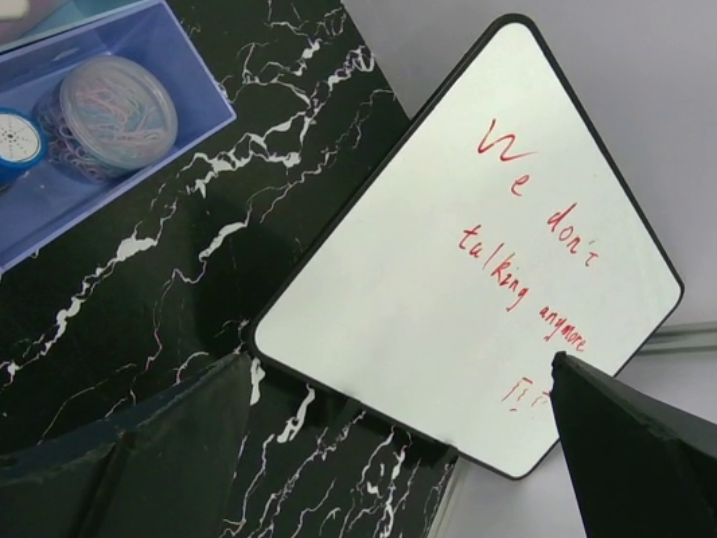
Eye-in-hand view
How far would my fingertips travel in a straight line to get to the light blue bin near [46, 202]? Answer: About 25.7 centimeters from the light blue bin near [46, 202].
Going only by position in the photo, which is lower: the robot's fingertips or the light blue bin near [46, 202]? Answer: The robot's fingertips are lower in the photo.
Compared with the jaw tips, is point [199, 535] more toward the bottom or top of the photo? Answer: Point [199, 535] is nearer the bottom of the photo than the jaw tips.
